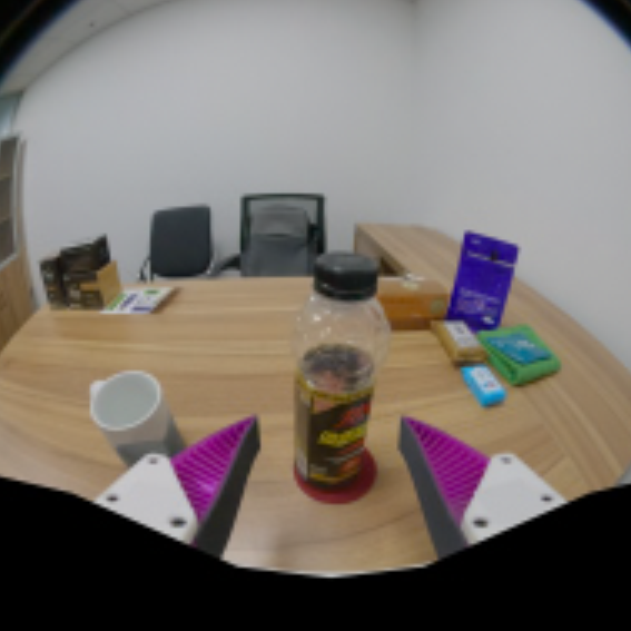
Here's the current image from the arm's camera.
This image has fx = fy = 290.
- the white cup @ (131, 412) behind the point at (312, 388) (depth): 8 cm.
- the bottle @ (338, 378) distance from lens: 18 cm.
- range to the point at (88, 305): 57 cm.
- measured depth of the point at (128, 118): 123 cm.
